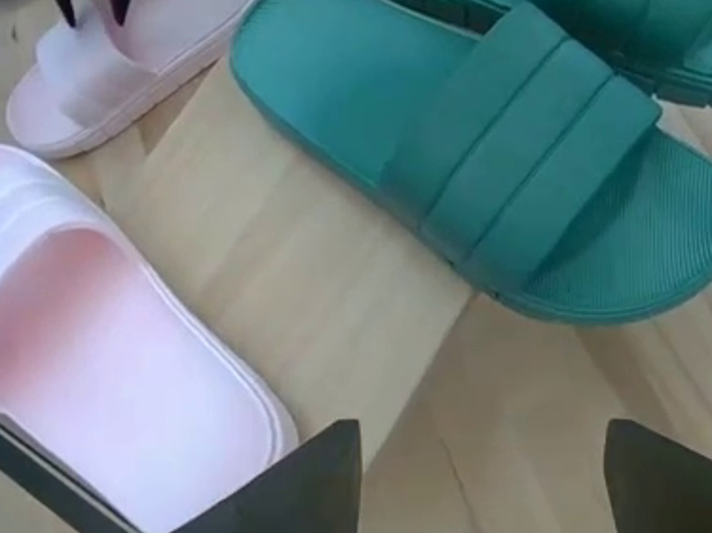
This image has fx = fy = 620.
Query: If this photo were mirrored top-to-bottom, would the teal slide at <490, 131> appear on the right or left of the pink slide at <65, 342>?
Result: right
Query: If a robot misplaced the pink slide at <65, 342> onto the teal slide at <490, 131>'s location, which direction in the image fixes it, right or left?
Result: left
